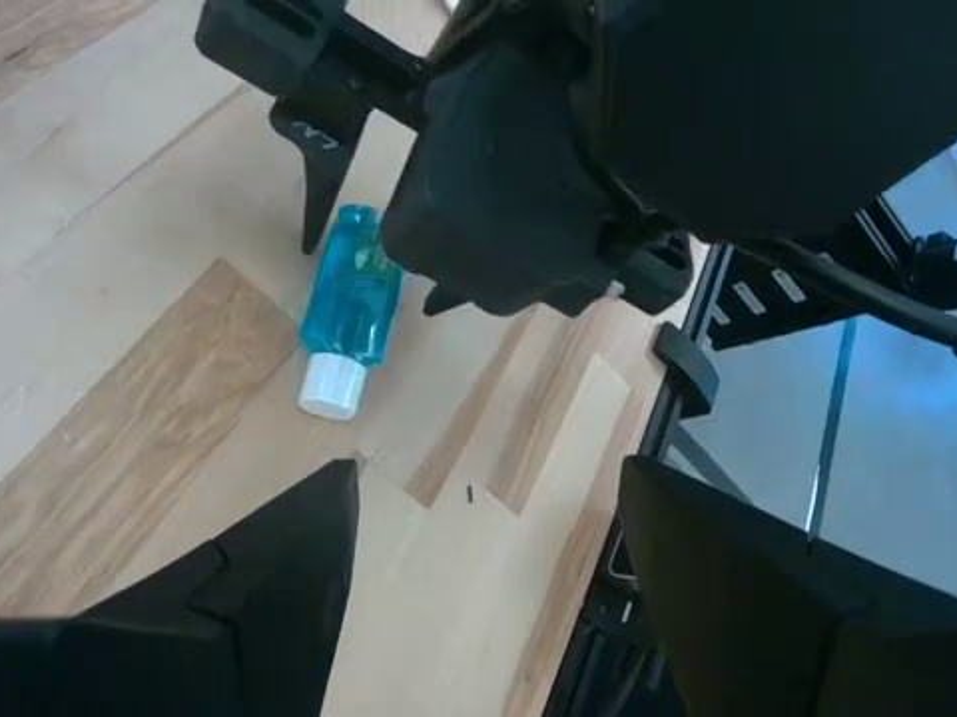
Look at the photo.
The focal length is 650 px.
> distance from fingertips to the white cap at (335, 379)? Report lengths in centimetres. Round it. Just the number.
15
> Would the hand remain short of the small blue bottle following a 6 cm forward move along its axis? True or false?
True.
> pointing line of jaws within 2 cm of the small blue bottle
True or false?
False.
